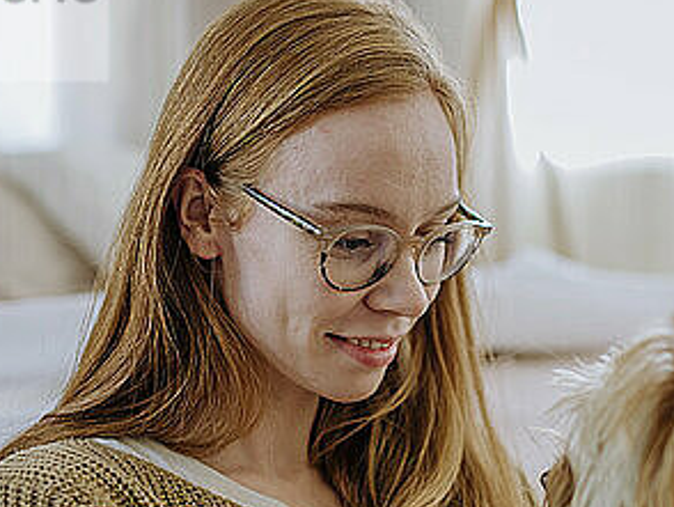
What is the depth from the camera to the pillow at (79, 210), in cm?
272.7
